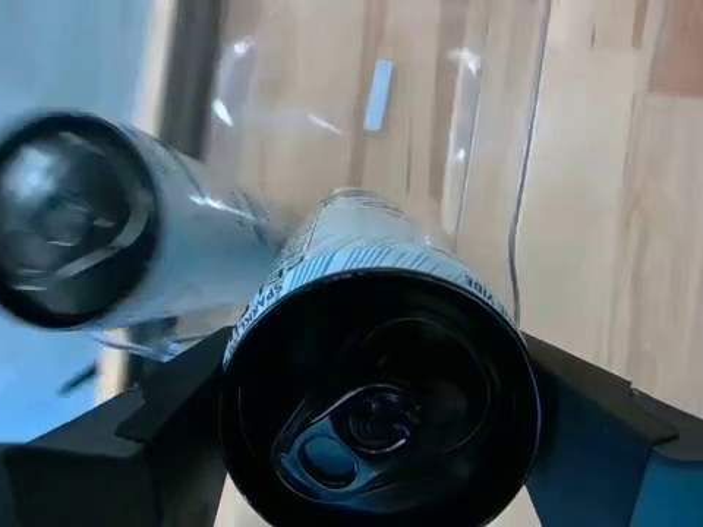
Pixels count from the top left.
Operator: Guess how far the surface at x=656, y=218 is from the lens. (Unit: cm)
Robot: 24.6 cm.
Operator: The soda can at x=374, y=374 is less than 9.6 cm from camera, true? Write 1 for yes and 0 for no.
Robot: 1
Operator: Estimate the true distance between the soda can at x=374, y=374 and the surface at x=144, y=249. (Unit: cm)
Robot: 6.4 cm.
